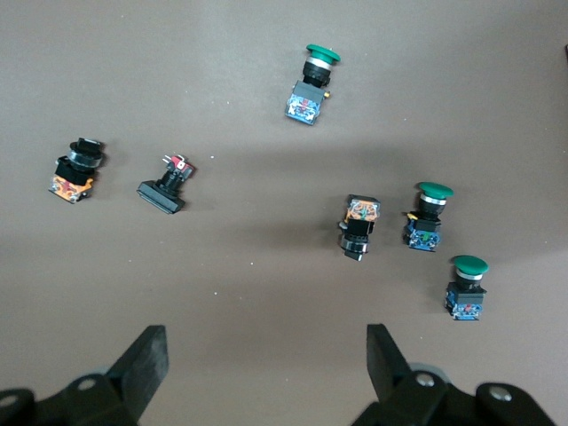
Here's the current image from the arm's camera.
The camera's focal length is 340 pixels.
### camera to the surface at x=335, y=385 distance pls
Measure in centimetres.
50.4 cm

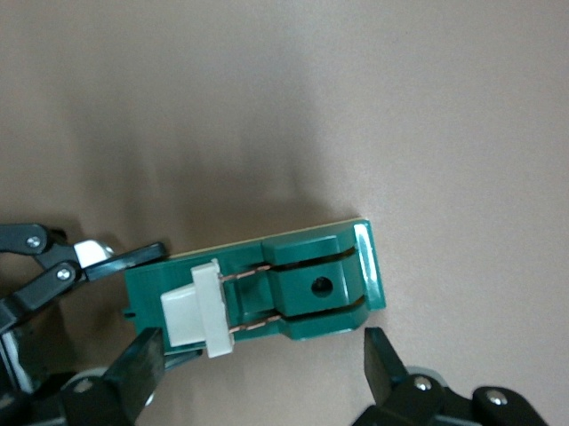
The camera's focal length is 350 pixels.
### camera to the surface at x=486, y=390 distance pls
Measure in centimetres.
9.8 cm

